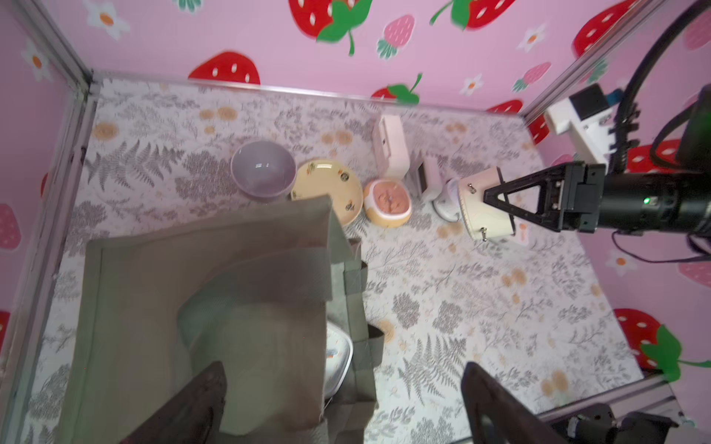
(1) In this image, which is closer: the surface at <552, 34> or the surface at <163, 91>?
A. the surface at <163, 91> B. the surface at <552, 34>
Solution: A. the surface at <163, 91>
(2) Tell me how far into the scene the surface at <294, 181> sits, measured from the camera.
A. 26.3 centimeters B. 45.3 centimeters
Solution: B. 45.3 centimeters
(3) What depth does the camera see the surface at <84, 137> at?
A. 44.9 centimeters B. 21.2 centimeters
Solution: A. 44.9 centimeters
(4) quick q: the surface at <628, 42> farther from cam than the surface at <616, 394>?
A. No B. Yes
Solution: B. Yes
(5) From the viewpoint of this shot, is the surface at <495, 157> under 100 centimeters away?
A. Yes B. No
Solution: A. Yes
